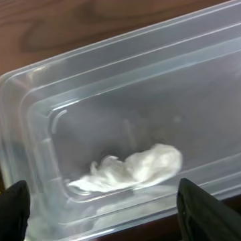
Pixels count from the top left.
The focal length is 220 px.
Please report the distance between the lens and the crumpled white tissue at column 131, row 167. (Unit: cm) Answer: approx. 22.5 cm
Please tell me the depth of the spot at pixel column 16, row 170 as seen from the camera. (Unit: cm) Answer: approx. 15.4 cm
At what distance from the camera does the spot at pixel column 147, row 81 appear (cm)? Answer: approx. 26.4 cm
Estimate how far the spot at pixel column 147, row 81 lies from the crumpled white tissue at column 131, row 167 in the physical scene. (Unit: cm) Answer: approx. 10.5 cm
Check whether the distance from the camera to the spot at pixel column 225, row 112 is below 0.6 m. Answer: yes
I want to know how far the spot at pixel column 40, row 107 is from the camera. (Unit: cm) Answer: approx. 25.6 cm
